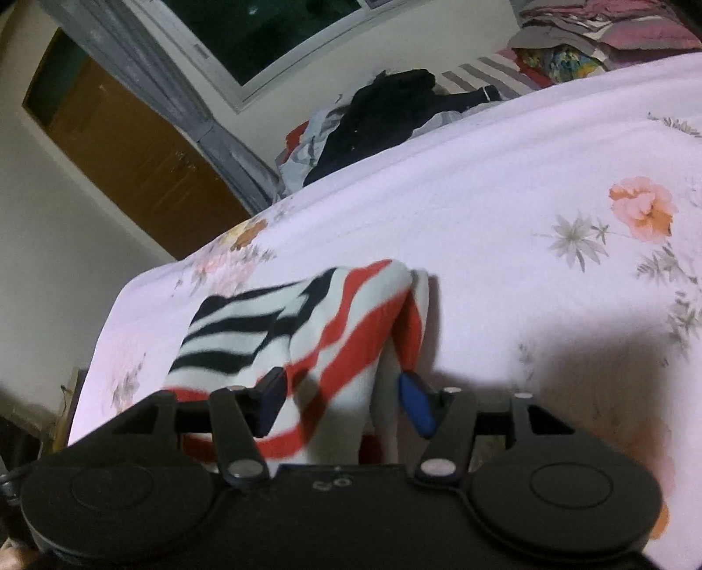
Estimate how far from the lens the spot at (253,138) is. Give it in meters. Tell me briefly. The estimated depth of the spot at (253,138) from the camera is 1.63 m.
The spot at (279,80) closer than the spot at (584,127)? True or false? false
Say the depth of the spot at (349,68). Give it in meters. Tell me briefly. The spot at (349,68) has a depth from the camera of 1.34 m.
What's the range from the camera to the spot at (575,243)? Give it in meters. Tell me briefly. In camera coordinates, the spot at (575,243) has a depth of 0.17 m.
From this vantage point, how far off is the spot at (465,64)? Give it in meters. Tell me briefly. The spot at (465,64) lies at roughly 1.19 m from the camera.
